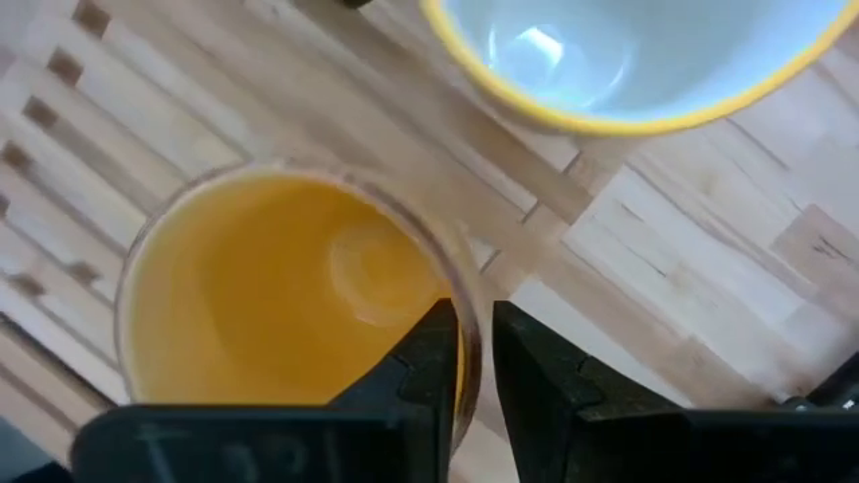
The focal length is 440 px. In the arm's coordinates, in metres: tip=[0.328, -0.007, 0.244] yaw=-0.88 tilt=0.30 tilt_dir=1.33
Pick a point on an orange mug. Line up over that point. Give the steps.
Orange mug: pixel (270, 309)
Where the gripper would land: (490, 262)
Gap right in the picture ≈ -0.071 m
Gap up in the picture ≈ -0.009 m
Picture right, in the arm's axes = (cos(yaw), sin(yaw)) = (cos(-0.88), sin(-0.88)) = (0.637, -0.771)
Picture up, in the arm's axes = (-sin(yaw), cos(yaw)) = (0.771, 0.637)
Move = gap right × picture right + gap up × picture up = -0.071 × (0.637, -0.771) + (-0.009) × (0.771, 0.637) = (-0.052, 0.049) m
New position = tip + move = (0.328, -0.007) + (-0.052, 0.049) = (0.276, 0.042) m
Distance to move = √((-0.052)² + 0.049²) = 0.071 m
Lined up before moving (within 0.02 m)? 0.071 ≥ 0.02, so no
